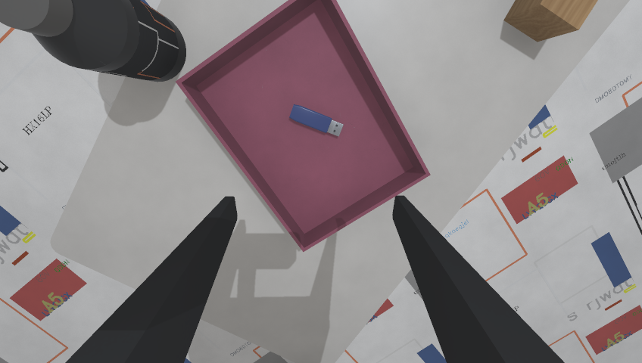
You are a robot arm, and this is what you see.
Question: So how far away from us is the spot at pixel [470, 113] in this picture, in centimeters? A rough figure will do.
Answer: 26 centimeters

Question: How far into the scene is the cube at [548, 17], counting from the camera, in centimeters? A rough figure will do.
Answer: 21 centimeters

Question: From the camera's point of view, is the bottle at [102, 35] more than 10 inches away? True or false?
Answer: false

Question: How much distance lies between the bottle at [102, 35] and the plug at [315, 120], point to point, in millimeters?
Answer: 152 millimeters

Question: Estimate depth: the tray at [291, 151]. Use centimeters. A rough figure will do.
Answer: 26 centimeters

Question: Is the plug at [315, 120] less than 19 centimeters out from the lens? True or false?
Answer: false

